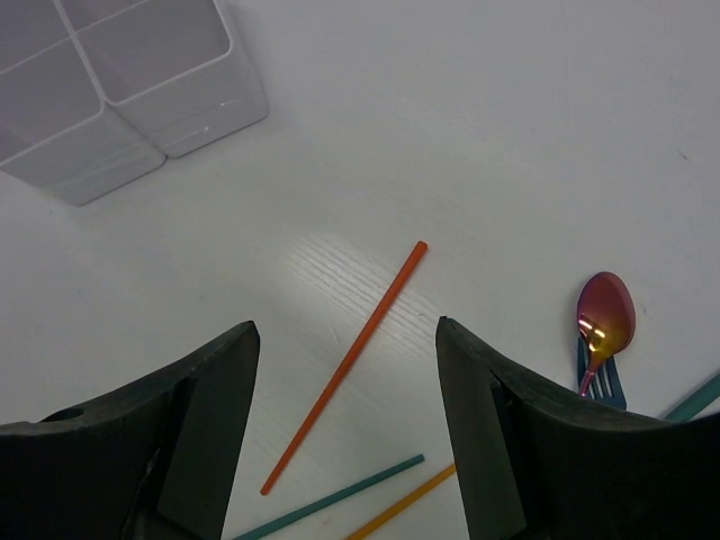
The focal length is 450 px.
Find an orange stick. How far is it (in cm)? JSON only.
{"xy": [405, 504], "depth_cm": 25.5}
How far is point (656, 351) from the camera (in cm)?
25.5
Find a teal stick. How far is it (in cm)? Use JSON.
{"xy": [331, 500], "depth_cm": 26.3}
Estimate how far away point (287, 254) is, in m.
0.316
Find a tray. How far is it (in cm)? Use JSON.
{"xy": [203, 107], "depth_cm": 31.9}
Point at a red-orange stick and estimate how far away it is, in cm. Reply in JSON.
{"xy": [343, 366], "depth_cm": 28.3}
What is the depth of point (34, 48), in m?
0.298
